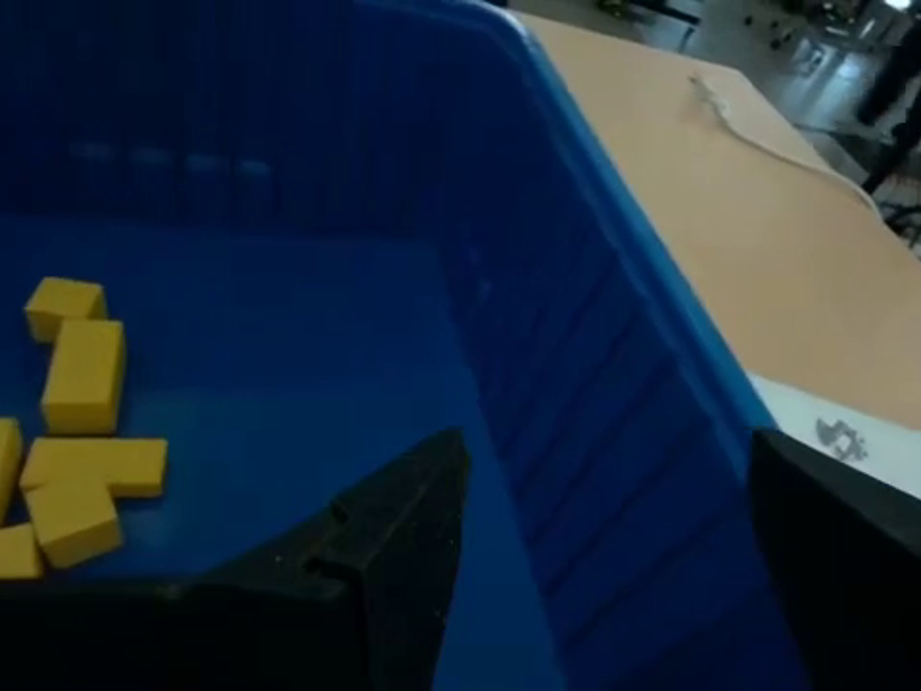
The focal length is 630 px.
Q1. If a tag for the gripper must sit beside it facing away from the yellow cube located at (66, 298), should it go on the gripper's left or right side?
A. right
B. left
A1. A

Q2. Which gripper side, right or left, should face away from the yellow block located at (83, 390) for a sideways push, as the camera sees it?
A. left
B. right
A2. B

